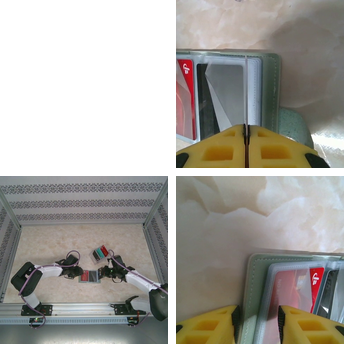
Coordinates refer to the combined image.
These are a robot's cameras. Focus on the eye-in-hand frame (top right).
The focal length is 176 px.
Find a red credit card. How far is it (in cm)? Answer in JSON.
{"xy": [180, 98], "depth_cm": 19.2}
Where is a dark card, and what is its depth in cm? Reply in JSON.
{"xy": [207, 102], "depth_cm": 16.8}
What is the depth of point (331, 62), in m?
0.114
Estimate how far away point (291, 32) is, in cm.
12.7
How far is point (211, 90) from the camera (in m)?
0.163
